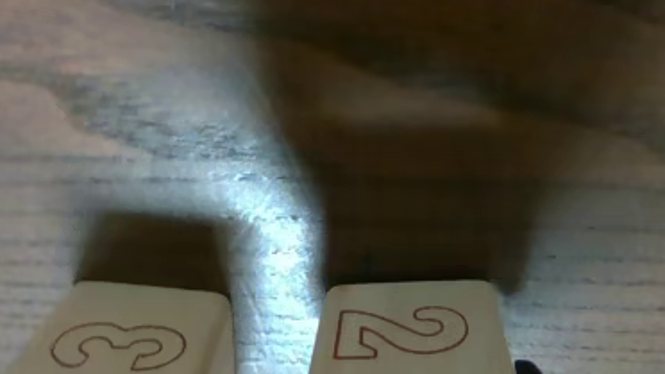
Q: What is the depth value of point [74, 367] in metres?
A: I'd estimate 0.092 meters.
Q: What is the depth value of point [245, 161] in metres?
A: I'd estimate 0.096 meters.
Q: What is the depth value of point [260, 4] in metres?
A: I'd estimate 0.085 meters.
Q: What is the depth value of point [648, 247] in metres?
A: I'd estimate 0.096 meters.
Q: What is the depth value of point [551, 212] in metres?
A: I'd estimate 0.095 meters.
